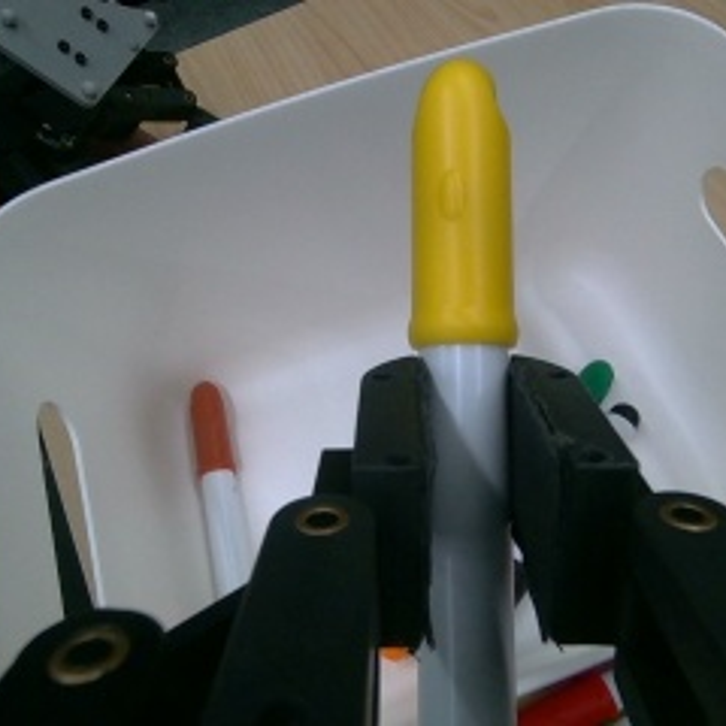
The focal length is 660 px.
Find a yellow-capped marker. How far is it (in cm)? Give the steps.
Pixel: (464, 213)
Edge pixels: (412, 202), (509, 202)
Span in the image = 509 - 412 = 97 px
Actual span ≈ 1.5 cm
Distance from the camera = focal length * actual span / span in the image = 660 * 1.5 / 97 = 10.2 cm
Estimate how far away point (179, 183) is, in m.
0.219
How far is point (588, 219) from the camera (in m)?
0.298
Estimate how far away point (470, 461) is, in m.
0.093
